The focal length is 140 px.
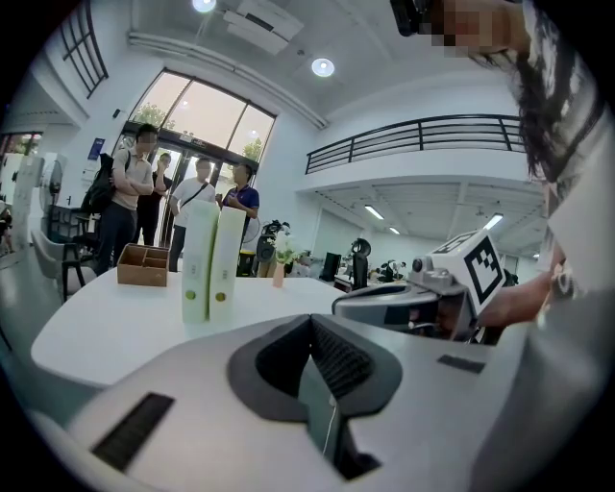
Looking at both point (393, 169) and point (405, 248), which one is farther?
point (405, 248)

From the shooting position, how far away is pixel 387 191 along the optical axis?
10.148 feet

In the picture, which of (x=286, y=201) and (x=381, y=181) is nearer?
(x=381, y=181)

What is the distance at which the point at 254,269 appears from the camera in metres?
3.18

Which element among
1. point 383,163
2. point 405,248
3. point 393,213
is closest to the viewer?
point 383,163

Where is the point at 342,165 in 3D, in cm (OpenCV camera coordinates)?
(76.3, -170.9, 290.3)

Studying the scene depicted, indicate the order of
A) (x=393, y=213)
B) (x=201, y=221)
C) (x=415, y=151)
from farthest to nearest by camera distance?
1. (x=393, y=213)
2. (x=415, y=151)
3. (x=201, y=221)

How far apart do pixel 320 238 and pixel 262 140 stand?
3517 mm

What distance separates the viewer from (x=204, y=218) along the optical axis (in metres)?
0.29

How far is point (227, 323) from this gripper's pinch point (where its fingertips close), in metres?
0.38

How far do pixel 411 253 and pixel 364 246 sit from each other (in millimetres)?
5605

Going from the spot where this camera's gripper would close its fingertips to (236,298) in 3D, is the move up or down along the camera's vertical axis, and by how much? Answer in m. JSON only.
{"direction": "down", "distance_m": 0.163}

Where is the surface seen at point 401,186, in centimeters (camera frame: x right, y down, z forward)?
(201.6, -122.5, 268.9)

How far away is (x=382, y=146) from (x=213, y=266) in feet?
11.13

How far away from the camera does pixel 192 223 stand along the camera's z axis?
0.928 feet

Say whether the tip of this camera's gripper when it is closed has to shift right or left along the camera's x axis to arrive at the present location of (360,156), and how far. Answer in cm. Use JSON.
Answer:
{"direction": "right", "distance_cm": 115.1}

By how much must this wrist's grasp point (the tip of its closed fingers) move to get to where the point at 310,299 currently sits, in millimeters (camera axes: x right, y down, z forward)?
(7, 220, 570)

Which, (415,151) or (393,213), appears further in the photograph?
(393,213)

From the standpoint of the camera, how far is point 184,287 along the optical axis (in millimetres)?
286

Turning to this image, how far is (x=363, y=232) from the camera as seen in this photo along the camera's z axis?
632.7cm

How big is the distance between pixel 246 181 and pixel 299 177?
8.708 ft

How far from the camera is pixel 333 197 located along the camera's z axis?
14.993ft

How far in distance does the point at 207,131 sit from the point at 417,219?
6440mm

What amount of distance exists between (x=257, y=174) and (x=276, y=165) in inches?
22.60

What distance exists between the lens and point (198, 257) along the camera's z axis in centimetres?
29.6

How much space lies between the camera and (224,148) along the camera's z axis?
2790 millimetres

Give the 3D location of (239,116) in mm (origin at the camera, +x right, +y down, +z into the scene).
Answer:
(-1752, -3279, 2806)
